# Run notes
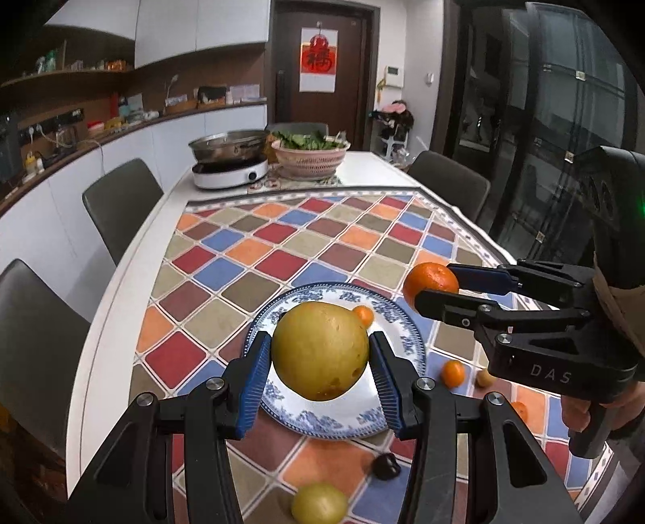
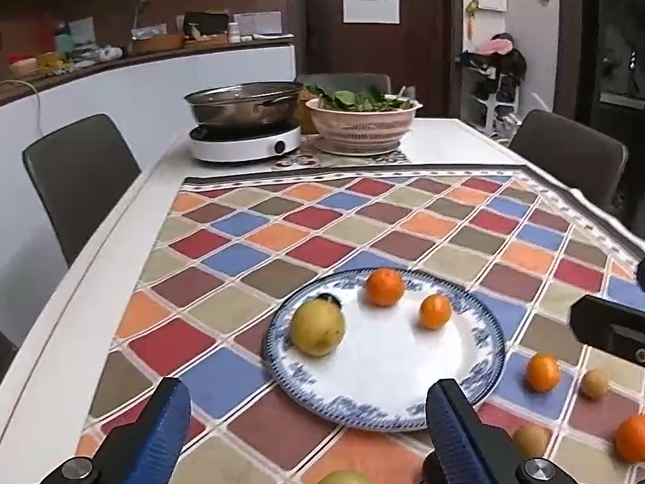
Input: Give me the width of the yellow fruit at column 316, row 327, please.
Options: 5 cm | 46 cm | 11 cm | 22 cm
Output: 5 cm
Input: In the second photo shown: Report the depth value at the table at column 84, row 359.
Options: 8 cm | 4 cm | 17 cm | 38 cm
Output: 38 cm
